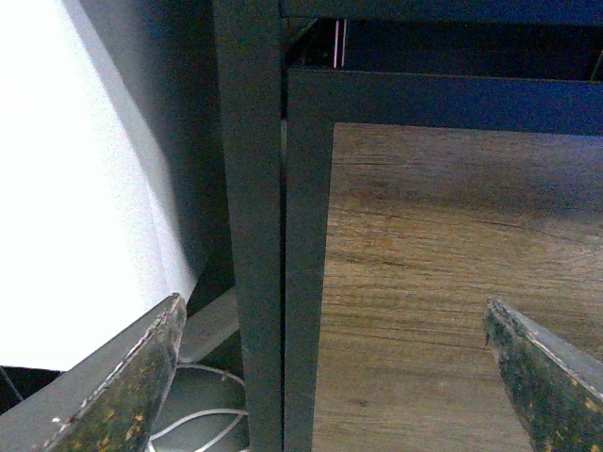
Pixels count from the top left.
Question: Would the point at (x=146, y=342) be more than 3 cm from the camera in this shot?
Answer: Yes

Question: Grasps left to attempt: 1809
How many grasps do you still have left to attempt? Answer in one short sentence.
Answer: I have 1809 grasps left to attempt.

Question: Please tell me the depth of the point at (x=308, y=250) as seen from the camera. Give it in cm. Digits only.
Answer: 27

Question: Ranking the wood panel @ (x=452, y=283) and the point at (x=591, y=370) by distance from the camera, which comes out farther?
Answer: wood panel @ (x=452, y=283)

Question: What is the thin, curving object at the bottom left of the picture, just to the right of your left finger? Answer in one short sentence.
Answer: It looks like a thin white cable.

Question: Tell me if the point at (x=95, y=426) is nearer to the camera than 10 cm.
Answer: Yes

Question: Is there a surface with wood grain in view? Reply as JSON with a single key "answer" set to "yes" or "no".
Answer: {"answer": "yes"}

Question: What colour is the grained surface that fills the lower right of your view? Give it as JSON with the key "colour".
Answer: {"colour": "brown"}

